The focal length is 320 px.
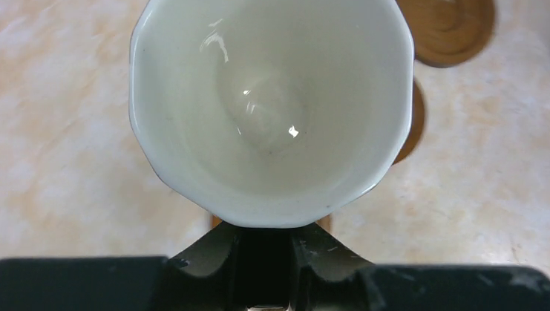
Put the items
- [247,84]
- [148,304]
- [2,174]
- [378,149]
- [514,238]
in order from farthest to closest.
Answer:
[514,238] > [2,174] > [247,84] > [378,149] > [148,304]

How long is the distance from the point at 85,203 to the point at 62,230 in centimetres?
3.0

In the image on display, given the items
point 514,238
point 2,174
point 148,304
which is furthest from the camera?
point 514,238

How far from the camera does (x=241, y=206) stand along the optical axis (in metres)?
0.10

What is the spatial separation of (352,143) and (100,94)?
266mm

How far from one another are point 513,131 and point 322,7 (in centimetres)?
33.3

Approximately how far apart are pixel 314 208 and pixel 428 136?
27.4cm

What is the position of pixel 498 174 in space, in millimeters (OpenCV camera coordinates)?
(229, 19, 330)

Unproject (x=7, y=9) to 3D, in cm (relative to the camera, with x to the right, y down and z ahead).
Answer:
(-24.0, -13.1, 28.2)

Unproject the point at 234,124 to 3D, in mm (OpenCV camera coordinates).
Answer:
(-15, -12, 120)

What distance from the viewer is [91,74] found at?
0.29 metres

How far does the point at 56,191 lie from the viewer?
27.7 centimetres

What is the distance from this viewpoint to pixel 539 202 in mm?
334

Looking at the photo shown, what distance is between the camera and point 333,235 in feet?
1.00

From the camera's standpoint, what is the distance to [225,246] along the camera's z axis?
0.09 metres

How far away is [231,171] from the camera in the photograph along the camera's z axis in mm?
108

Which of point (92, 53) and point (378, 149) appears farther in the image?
point (92, 53)

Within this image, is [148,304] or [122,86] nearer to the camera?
[148,304]

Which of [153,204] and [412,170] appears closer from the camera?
[153,204]

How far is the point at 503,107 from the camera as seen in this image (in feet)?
1.10

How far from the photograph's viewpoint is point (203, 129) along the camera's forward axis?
110 mm

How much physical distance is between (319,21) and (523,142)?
341 mm

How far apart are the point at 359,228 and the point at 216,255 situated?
0.830 ft
